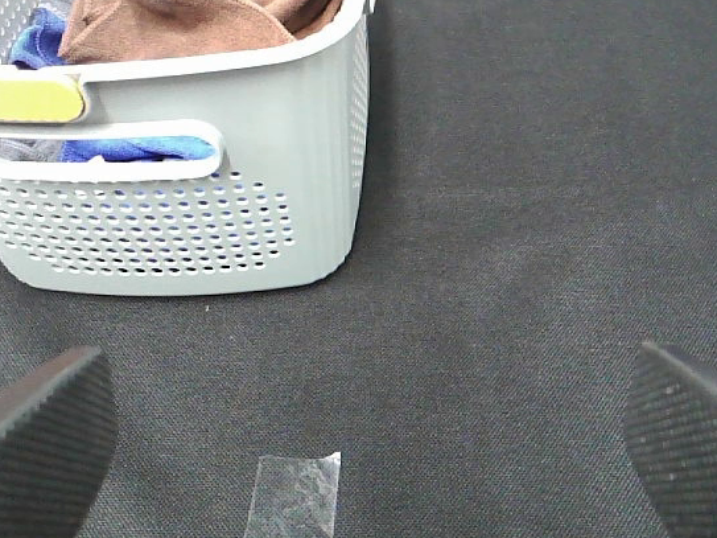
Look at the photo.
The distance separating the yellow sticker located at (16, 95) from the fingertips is 22.8 cm.
